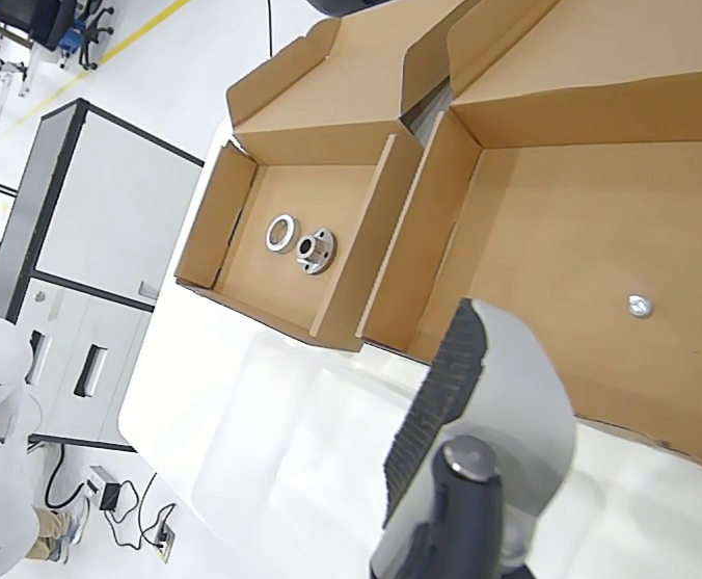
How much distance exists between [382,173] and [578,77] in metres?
0.17

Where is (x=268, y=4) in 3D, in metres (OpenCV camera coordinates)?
(-0.388, -1.319, 2.345)

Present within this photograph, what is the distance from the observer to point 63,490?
2.51 metres

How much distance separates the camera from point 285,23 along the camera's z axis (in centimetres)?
223.5

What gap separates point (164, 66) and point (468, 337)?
341.5 centimetres

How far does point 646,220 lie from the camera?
1.320ft

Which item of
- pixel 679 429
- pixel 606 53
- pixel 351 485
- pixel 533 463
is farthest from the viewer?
pixel 351 485

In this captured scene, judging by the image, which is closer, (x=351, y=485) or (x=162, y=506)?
(x=351, y=485)

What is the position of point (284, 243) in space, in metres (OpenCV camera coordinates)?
(-0.091, -0.057, 0.642)

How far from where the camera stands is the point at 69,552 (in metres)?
2.33

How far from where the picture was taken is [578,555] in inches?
14.21

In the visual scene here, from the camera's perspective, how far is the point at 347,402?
1.691ft

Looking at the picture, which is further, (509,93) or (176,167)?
(176,167)

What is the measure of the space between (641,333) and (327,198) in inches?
14.26

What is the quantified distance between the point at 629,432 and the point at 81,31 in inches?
166.24

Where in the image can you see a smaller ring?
(279,234)

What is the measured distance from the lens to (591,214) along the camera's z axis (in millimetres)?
429

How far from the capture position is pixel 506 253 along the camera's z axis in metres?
0.46
